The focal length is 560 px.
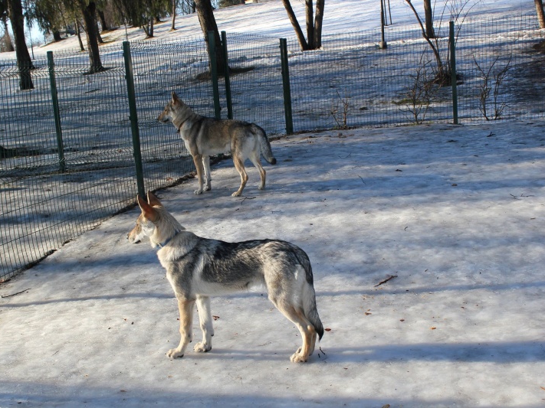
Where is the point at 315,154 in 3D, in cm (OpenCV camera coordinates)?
(89, -104, 1169)

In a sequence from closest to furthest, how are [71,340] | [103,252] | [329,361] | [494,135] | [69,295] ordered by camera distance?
[329,361] < [71,340] < [69,295] < [103,252] < [494,135]

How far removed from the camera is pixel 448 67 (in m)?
19.5

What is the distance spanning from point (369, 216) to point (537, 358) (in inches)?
152

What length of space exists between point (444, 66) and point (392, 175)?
33.4 ft

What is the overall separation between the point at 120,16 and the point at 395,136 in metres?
29.4

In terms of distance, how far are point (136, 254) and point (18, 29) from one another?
2523 cm

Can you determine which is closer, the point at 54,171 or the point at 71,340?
the point at 71,340

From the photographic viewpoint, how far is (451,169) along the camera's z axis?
9.61 m

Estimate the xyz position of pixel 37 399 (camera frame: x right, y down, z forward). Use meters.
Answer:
(-1.75, 1.45, 4.18)

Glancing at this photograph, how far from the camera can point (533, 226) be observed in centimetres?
682

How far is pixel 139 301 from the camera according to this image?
5.86 metres

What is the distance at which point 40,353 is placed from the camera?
496 cm

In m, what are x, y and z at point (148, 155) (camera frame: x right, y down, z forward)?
(-2.36, -0.93, 10.70)

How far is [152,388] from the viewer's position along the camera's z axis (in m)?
4.21

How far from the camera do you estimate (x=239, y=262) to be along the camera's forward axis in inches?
175

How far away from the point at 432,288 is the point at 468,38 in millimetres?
22026

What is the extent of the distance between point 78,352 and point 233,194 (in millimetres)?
4820

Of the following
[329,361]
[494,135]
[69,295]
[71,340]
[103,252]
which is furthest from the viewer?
[494,135]

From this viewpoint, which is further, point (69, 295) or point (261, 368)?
point (69, 295)

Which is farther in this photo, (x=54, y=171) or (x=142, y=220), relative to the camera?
(x=54, y=171)

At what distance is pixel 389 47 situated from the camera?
2423 cm

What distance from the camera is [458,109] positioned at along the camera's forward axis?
16.1 m
